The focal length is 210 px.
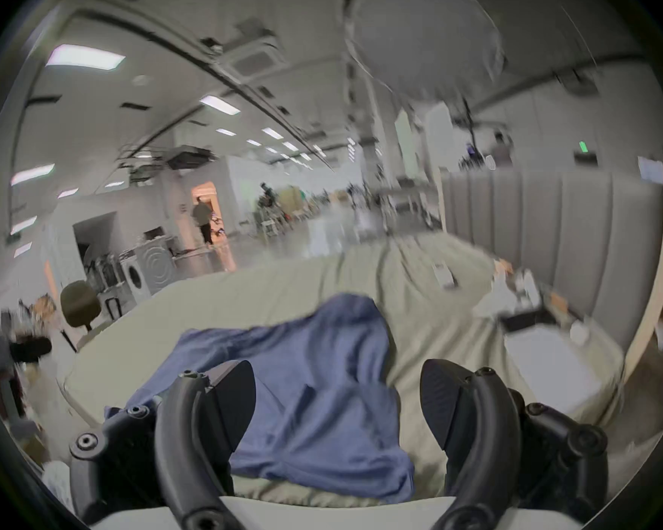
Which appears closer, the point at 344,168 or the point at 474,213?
the point at 474,213

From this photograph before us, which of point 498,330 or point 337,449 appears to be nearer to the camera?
point 337,449

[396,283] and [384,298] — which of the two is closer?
[384,298]

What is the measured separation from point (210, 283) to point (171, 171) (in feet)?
26.54

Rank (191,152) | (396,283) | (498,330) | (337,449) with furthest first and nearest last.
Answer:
(191,152)
(396,283)
(498,330)
(337,449)

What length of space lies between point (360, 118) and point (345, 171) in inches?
80.77

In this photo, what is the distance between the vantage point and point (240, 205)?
269.18 inches

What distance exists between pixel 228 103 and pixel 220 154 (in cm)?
329.4

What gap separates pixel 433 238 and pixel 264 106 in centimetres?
663.5

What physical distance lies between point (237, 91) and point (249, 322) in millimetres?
5297

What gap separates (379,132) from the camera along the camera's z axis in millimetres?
5281

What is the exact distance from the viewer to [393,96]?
471.9 cm

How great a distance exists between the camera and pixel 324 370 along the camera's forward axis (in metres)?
0.40

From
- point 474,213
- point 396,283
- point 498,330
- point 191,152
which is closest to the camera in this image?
point 498,330

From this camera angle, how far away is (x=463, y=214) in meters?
0.88

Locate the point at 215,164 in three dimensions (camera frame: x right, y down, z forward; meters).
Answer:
(-4.130, -3.558, 6.387)

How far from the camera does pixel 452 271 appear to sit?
0.69 m

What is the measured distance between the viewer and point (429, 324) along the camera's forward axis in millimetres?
470

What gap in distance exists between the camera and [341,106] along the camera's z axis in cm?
629.0

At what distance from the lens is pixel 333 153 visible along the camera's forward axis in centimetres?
696.9

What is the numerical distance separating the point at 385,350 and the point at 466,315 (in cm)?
23.6

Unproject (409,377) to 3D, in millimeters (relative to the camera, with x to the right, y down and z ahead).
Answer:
(143, 209, 344)

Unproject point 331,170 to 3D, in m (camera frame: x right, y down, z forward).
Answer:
(-0.015, -3.338, 7.138)
